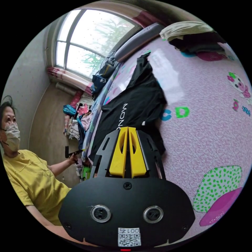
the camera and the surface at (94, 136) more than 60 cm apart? Yep.
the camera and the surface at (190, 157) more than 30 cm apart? Nope.
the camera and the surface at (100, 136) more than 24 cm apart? Yep.
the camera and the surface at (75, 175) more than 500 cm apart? Nope.
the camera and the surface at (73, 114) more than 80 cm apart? Yep.
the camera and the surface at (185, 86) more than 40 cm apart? Nope.
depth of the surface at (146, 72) 37.5 cm.
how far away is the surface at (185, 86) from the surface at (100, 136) 63.0 cm.
